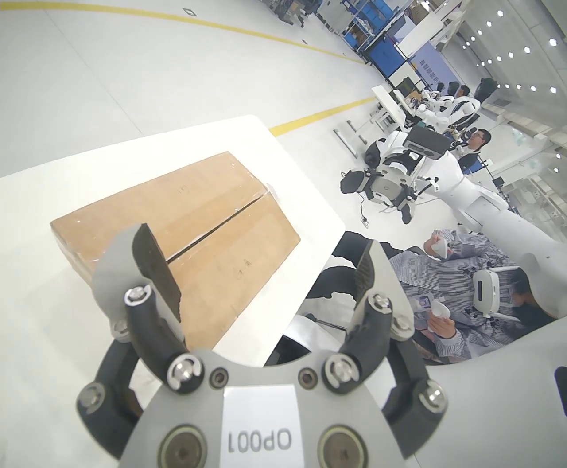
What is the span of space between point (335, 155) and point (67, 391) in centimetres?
289.3

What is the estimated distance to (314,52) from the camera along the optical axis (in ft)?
13.487

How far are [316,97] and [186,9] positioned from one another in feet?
6.333

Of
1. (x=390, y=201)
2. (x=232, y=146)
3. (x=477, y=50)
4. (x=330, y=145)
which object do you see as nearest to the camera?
(x=390, y=201)

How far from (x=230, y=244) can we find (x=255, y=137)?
0.568m

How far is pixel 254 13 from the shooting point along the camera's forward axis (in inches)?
126.25

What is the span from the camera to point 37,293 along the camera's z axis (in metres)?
0.303

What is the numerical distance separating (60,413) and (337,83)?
5317 mm

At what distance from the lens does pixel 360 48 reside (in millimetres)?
5906

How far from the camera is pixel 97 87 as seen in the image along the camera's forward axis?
46.24 inches

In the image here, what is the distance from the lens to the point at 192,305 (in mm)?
273

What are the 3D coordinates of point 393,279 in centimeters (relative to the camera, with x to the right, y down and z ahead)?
(5.8, 2.3, 9.8)

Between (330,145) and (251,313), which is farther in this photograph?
(330,145)

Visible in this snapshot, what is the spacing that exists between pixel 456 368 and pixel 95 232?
680 millimetres

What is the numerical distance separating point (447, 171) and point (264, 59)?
3029 millimetres

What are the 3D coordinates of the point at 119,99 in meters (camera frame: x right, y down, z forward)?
(-0.912, -0.797, 1.231)

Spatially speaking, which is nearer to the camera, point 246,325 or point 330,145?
point 246,325

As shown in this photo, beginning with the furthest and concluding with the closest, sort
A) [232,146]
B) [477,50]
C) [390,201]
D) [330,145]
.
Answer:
[477,50]
[330,145]
[232,146]
[390,201]

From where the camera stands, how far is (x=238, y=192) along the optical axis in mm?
394

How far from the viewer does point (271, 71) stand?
261.7cm

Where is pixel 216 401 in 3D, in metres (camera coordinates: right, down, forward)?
(-0.014, 0.045, 0.054)

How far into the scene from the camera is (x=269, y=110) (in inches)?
86.66
